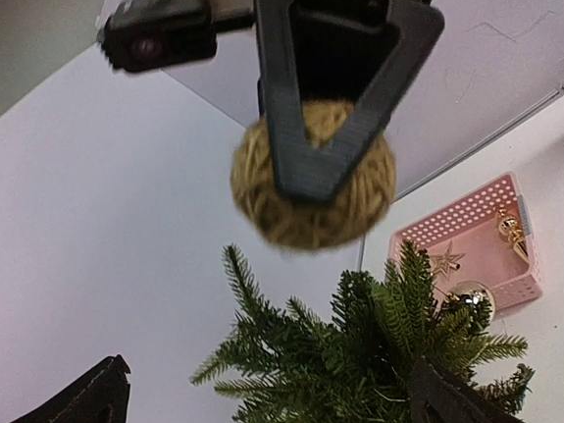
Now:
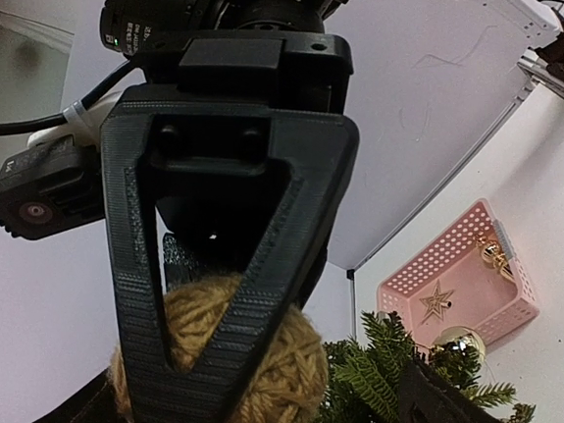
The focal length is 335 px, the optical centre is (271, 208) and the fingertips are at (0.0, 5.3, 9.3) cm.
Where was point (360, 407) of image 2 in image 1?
[374, 338]
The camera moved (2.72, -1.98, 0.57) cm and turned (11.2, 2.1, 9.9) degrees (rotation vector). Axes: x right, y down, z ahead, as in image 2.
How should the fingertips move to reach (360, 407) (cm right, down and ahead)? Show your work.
Match in image 1: (374, 338)
Lens distortion: large, but it has little effect on this depth
Corrected for the turn = (374, 338) rotated by (-11.2, -2.1, -9.9) degrees = (398, 397)
Parallax in x = 398 - 360 = 38 px
Pixels from centre = 398 - 271 = 127 px
Depth = (focal length * move right - pixels from centre * move ahead) / parallax = (335 * 2.72 - 127 * 0.57) / 38 = (911.2 - 72.39) / 38 = 838.81 / 38 = 22.1 cm
Right of the camera: about 6.9 cm
Down from the camera: about 15.4 cm
Offset = (right, down, depth) - fingertips = (6.9, 15.4, 22.1) - (0.0, 5.3, 9.3) = (6.9, 10.1, 12.8) cm
Would closing now pinch that exact spot? no
